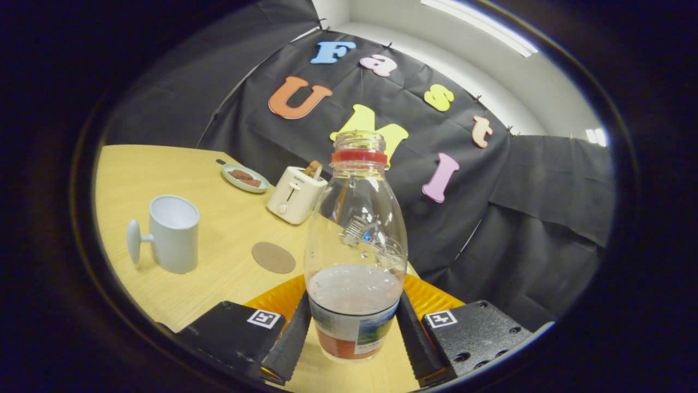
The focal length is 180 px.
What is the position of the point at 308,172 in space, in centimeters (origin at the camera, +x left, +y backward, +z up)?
(14.5, -55.4, 11.5)

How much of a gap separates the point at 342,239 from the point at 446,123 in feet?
3.758

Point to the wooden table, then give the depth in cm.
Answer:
(218, 218), 28.7 cm

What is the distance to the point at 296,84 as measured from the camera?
75.5 centimetres

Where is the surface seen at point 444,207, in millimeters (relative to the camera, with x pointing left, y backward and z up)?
(-517, -937, -28)

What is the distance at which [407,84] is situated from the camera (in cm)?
83.2

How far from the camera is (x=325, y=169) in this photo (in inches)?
32.27

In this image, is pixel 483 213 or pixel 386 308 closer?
pixel 386 308

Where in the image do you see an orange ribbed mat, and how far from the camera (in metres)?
[272, 299], 0.085 metres

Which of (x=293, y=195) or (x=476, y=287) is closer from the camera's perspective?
(x=293, y=195)

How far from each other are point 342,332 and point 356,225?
0.078m

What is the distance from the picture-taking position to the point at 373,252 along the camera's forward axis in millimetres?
84

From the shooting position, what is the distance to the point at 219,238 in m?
0.241

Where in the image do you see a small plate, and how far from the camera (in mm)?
(245,178), 551 mm

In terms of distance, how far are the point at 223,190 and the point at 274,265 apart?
1.029ft

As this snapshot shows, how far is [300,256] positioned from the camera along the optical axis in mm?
349

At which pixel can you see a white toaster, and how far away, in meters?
(296, 195), 0.470 meters

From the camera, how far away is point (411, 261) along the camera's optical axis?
0.958 m

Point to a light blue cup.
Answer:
[173, 233]

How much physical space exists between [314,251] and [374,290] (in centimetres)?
4.0

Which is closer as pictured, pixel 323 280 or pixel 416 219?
pixel 323 280

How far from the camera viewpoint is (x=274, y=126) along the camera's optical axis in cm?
77.3

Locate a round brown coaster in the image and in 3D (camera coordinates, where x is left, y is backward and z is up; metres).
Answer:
[273,257], at (0.148, -0.292, -0.114)
